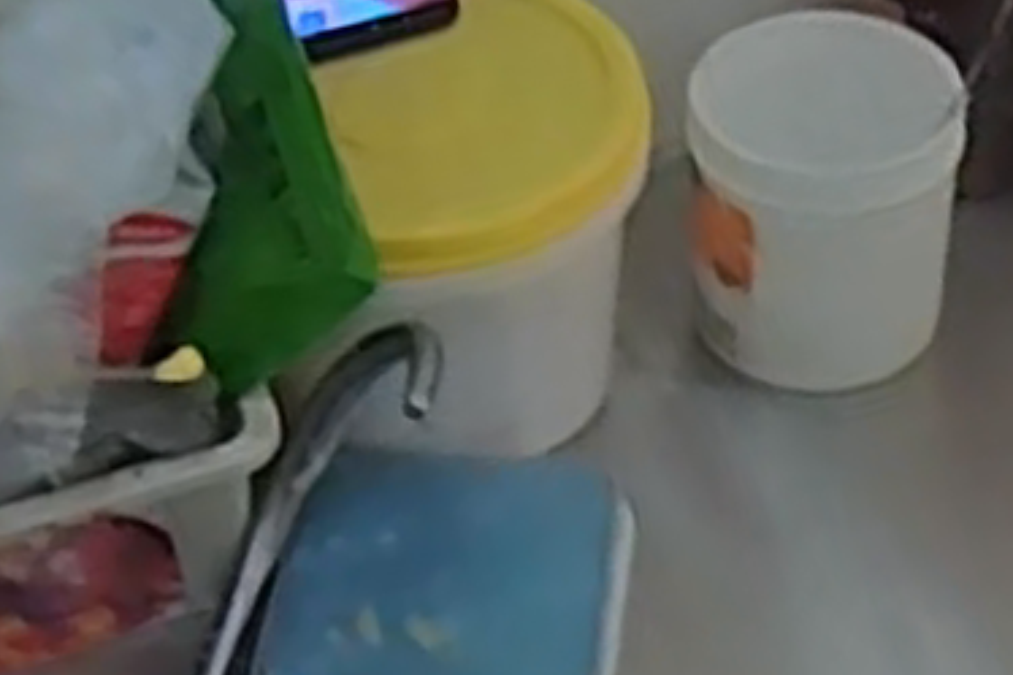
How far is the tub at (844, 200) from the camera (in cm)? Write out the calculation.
Opposite edges: (821, 8), (821, 393)
Real size: about 16.5 cm
Size in pixels = 393 - 8 = 385 px
Focal length: about 2070 px
Distance from the camera = focal length * real size / size in pixels = 2070 * 16.5 / 385 = 88.7 cm
